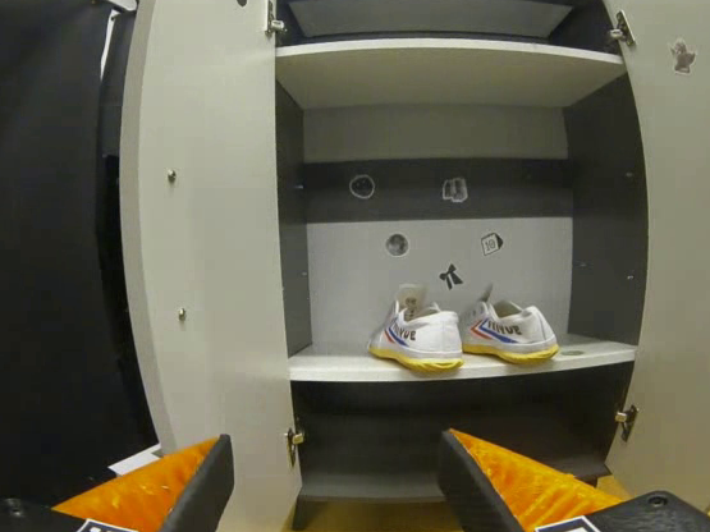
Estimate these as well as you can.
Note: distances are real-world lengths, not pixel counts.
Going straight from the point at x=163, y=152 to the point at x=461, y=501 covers 24.5 centimeters.
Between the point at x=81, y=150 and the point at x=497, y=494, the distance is 102.9 centimeters.
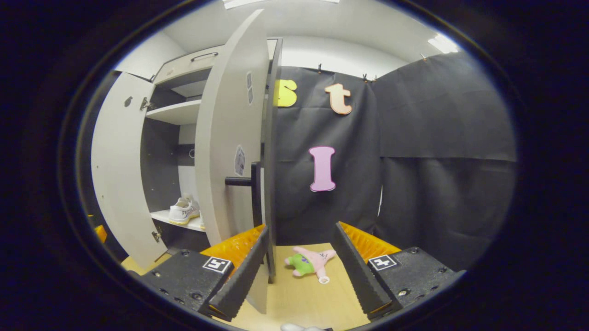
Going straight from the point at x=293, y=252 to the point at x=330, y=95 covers 119.7 centimeters.
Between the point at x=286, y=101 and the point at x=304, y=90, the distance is 16.4 centimeters.
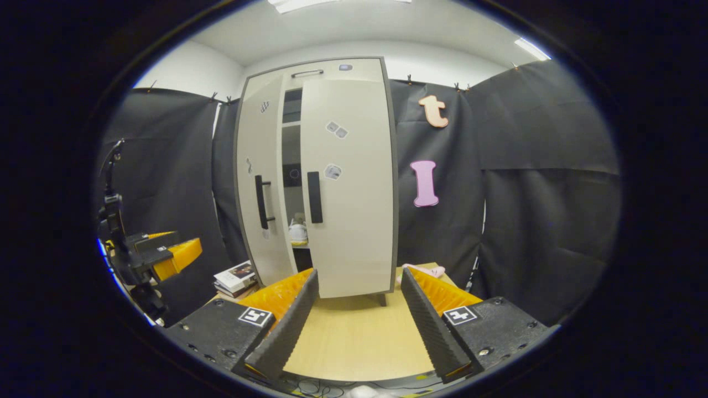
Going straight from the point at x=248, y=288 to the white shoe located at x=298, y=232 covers 39.2 centimeters.
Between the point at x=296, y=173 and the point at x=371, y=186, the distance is 46.9 centimeters.
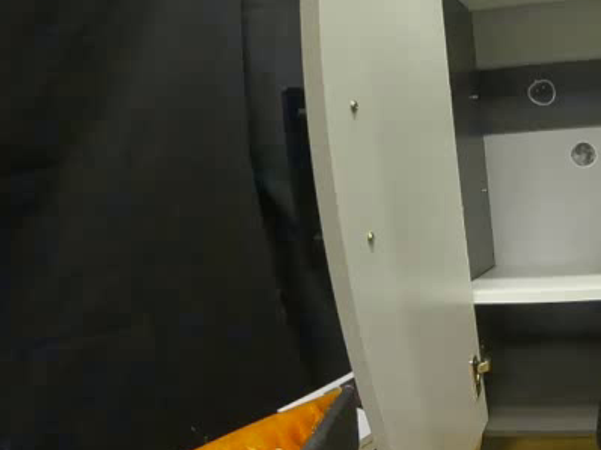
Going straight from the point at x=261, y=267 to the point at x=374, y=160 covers 77.9 centimeters.
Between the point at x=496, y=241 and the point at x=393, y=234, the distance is 41.6 centimeters.
